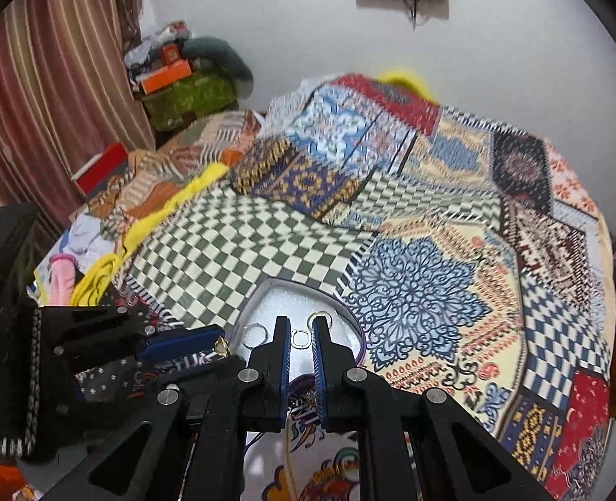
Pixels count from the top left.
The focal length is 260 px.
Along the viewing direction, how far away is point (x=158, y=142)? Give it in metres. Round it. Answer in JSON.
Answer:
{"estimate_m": 1.45}
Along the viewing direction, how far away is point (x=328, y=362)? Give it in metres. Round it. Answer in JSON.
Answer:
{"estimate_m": 0.08}
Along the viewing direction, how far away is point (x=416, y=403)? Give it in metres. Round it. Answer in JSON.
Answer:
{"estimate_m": 0.07}
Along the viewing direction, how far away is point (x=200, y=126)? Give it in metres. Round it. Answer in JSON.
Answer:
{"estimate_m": 0.92}
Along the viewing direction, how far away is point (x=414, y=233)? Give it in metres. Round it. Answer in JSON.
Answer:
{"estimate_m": 0.25}
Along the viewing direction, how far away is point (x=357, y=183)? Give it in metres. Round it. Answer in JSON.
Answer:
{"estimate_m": 0.38}
